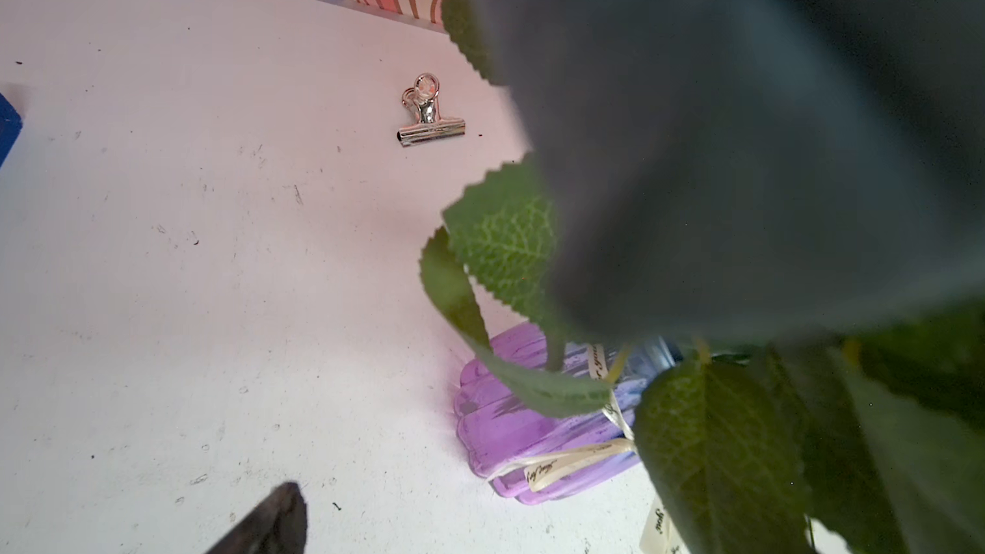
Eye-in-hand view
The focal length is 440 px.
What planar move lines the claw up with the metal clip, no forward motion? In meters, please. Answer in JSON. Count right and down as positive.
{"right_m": -0.065, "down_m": -0.010}
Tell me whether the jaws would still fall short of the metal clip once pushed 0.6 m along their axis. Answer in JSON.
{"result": false}
